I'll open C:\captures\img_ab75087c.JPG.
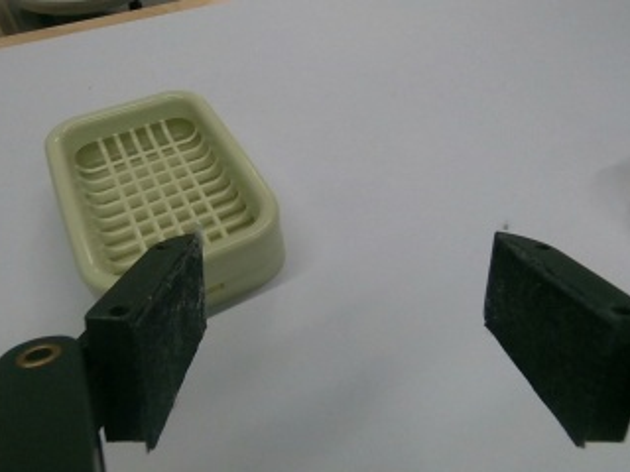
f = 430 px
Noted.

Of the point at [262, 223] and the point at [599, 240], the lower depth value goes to the point at [262, 223].
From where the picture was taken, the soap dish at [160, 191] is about 0.21m away.
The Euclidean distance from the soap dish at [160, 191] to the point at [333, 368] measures 0.12m.
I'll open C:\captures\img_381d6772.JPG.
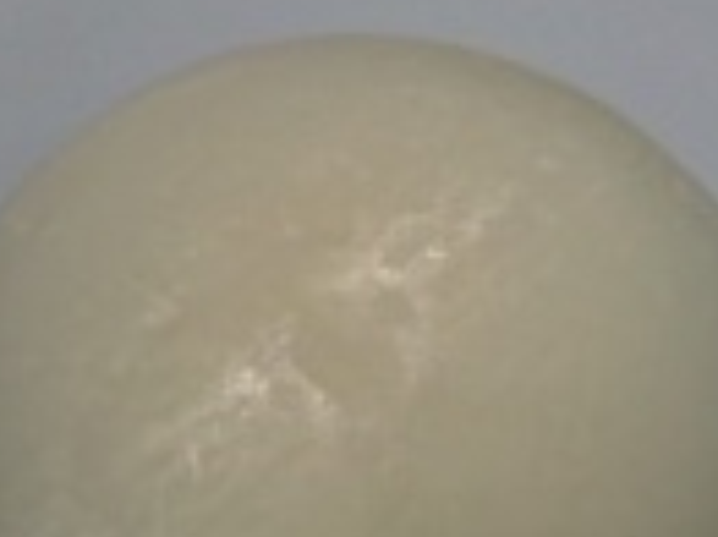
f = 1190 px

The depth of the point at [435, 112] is 0.08m.
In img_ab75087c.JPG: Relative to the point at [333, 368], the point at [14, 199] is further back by 0.05m.
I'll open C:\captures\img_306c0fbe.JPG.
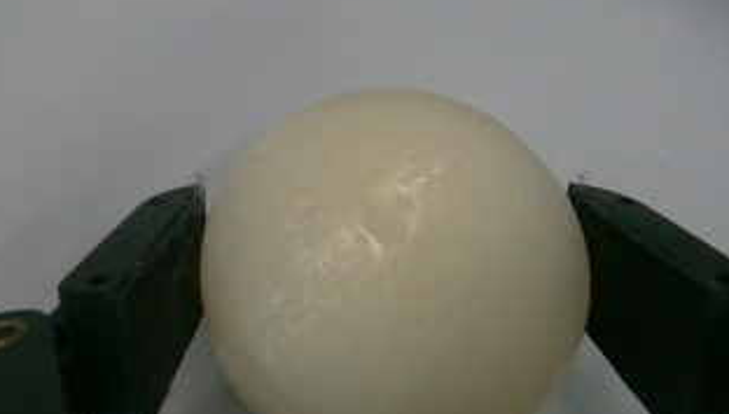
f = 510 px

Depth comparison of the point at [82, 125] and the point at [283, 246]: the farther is the point at [82, 125].
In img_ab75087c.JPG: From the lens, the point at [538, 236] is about 0.22m away.
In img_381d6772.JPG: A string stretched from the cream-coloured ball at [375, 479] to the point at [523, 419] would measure 0.01m.
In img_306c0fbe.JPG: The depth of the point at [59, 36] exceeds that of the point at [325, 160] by 0.06m.
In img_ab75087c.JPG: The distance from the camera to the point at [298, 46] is 0.34m.
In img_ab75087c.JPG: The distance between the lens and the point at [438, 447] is 0.16m.
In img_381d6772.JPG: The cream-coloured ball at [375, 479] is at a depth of 0.07m.
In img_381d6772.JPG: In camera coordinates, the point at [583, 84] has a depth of 0.22m.
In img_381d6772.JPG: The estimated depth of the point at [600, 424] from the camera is 0.07m.
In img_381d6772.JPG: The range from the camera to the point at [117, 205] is 0.08m.
